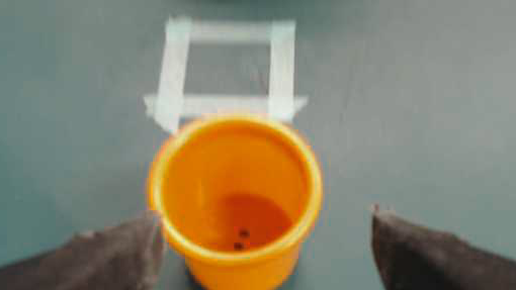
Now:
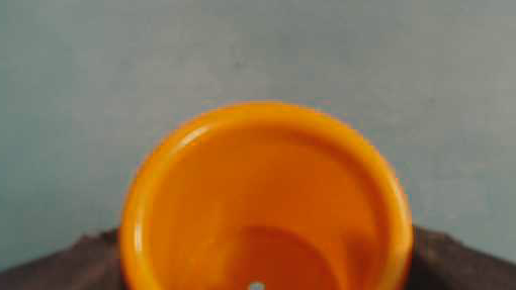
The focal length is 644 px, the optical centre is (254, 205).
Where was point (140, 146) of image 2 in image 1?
out of view
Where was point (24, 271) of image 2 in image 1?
on the gripper
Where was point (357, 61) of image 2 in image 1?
out of view
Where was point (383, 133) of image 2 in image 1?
out of view
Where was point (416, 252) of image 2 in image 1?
on the gripper
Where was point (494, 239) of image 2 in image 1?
out of view
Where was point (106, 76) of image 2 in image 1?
out of view
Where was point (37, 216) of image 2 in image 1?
out of view
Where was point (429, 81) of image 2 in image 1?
out of view
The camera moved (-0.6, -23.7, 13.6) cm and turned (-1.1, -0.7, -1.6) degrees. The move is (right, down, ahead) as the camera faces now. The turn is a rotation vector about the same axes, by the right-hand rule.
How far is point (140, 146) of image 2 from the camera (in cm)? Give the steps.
In image 1: out of view, so can't triangulate
Depth ≈ 26.5 cm
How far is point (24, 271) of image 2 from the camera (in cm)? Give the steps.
In image 1: it moves with the camera, so can't triangulate
Depth ≈ 10.0 cm
